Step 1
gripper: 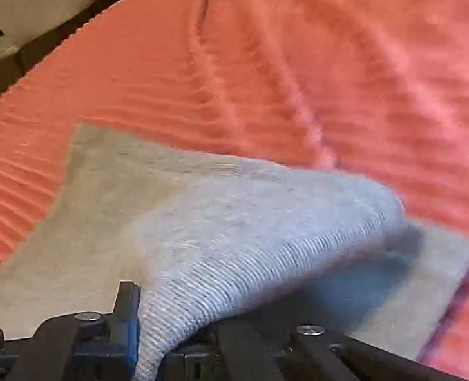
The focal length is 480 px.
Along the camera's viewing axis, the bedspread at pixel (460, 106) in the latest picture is 9.0 inches out.
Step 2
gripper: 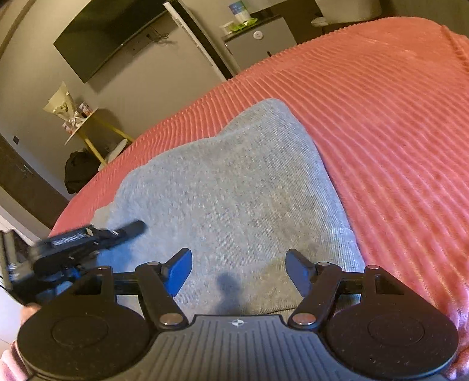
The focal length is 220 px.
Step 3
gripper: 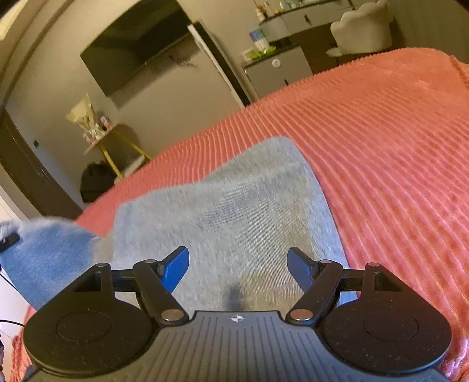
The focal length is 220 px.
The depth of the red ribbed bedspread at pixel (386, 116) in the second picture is 7.7 inches.
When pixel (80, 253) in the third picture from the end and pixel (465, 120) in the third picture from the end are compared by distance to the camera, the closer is pixel (465, 120) in the third picture from the end.
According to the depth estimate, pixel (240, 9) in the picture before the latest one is 48.1 inches from the camera.
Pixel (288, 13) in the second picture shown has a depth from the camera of 41.3 inches.
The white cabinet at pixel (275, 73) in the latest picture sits 47.9 inches from the camera.
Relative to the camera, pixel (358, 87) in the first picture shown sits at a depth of 10.8 inches.
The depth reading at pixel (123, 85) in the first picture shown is 15.5 inches.
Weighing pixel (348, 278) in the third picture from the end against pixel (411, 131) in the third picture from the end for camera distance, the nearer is pixel (348, 278) in the third picture from the end.
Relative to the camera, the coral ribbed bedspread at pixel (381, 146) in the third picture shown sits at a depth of 8.5 inches.
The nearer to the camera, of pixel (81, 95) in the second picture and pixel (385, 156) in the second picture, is pixel (385, 156) in the second picture.
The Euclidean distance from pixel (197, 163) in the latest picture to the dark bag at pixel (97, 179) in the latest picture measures 77.1 inches.
